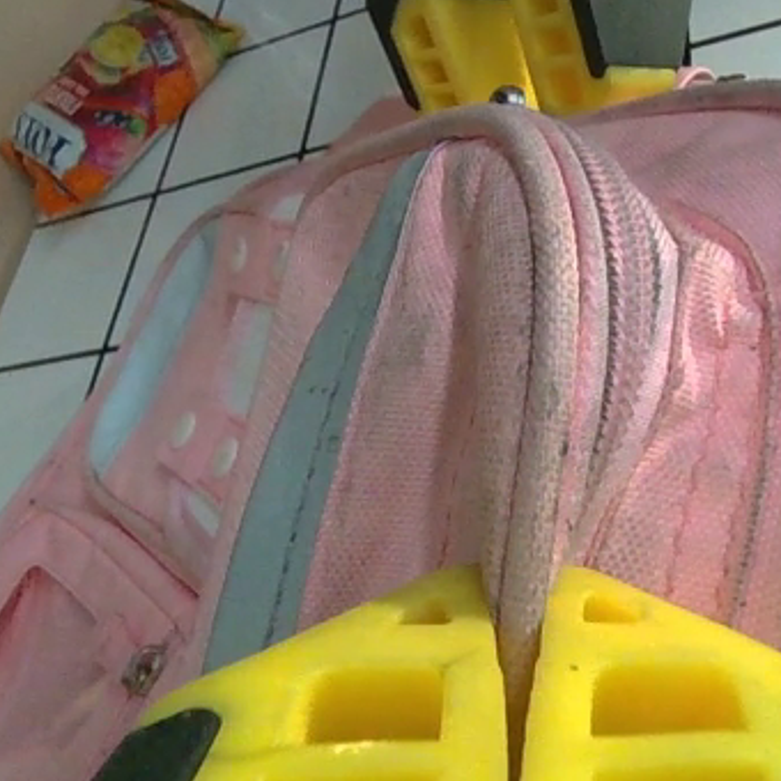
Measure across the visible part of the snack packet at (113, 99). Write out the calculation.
Physical span ≈ 14.1 cm
Endpoints: (35, 185), (197, 9)
Apparent span = sqrt((197 - 35)^2 + (185 - 9)^2) = 239 px
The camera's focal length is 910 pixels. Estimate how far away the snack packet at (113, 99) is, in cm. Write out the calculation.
Distance from the camera = focal length * physical span / apparent span = 910 * 14.1 / 239 = 53.7 cm
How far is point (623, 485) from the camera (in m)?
0.091
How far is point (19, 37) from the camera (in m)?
0.607
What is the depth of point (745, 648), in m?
0.074
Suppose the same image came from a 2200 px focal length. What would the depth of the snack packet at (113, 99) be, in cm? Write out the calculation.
Distance from the camera = focal length * physical span / apparent span = 2200 * 14.1 / 239 = 129.8 cm
